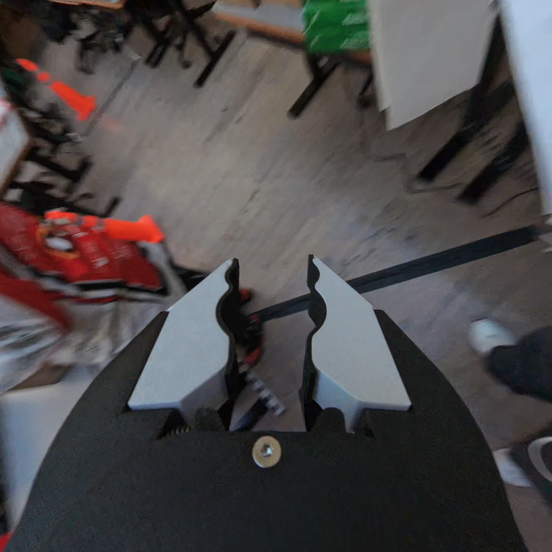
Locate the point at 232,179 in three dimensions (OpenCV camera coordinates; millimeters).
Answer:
(-331, -732, 1905)

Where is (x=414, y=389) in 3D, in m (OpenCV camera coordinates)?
(0.037, 0.031, 0.065)

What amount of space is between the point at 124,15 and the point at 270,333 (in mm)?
4913

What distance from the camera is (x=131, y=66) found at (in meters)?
3.21

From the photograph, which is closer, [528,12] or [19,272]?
[528,12]

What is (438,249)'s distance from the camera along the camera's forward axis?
116.5 cm

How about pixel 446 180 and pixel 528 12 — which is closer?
pixel 528 12

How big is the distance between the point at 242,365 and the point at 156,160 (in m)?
2.18

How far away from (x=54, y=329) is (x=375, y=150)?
162.6 centimetres

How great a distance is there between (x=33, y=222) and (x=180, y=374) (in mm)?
935

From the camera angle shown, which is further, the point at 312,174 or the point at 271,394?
the point at 312,174

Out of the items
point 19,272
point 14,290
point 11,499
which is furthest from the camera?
point 11,499

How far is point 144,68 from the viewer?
3008mm

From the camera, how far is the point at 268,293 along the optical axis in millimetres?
1528

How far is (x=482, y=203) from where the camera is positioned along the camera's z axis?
112.7 cm

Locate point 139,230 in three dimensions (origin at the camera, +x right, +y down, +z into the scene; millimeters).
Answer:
(-907, -292, 1637)

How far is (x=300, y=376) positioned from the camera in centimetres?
131.3

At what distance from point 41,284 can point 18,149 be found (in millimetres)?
2140

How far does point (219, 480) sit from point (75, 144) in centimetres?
483.6

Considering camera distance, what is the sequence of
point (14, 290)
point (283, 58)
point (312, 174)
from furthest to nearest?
point (283, 58)
point (312, 174)
point (14, 290)

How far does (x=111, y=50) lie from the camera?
12.032ft

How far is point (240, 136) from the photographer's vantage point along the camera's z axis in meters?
1.98

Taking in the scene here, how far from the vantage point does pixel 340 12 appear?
2.315 feet
